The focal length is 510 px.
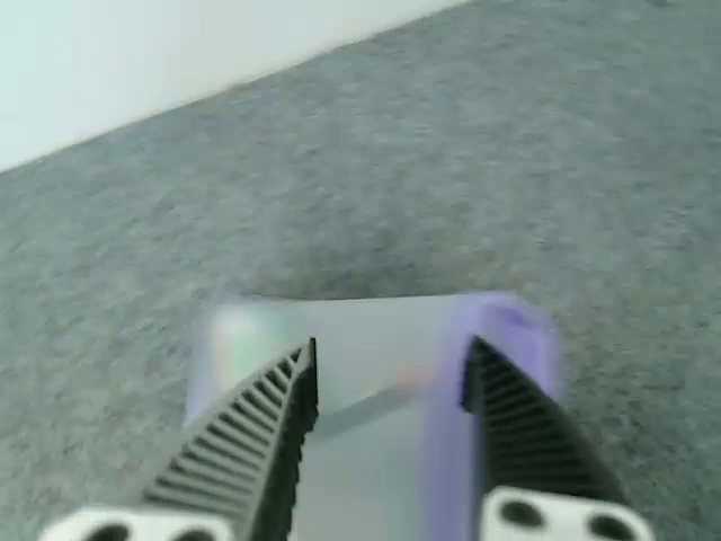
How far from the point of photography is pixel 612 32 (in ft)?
1.659

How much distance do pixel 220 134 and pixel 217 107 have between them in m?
0.030

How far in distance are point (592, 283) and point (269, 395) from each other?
1.057ft

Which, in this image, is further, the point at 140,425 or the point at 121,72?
the point at 121,72

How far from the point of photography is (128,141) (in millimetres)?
407

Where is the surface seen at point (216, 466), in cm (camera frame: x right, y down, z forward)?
(-2.4, 3.3, 8.7)

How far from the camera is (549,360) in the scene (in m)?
0.340

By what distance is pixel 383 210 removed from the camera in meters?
0.389

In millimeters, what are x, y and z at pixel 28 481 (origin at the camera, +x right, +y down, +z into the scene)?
(-187, 119, 288)

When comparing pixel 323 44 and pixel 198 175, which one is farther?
pixel 323 44

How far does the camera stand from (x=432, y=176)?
16.04 inches

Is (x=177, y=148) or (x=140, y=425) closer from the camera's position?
(x=140, y=425)

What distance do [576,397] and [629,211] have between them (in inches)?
6.48

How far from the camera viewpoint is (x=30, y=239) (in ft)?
1.182

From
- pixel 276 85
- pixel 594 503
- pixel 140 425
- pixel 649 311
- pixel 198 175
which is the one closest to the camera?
pixel 594 503

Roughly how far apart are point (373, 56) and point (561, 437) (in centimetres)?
44.1

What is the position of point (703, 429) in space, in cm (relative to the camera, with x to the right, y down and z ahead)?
(22.0, 10.1, 32.5)

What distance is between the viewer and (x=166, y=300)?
1.130ft

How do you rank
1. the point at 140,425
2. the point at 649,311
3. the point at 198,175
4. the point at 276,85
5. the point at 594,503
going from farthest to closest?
1. the point at 276,85
2. the point at 198,175
3. the point at 649,311
4. the point at 140,425
5. the point at 594,503

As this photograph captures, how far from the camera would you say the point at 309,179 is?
1.310 feet

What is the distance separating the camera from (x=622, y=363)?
1.124 ft

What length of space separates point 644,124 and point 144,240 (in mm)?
426

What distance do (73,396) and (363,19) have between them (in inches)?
15.04
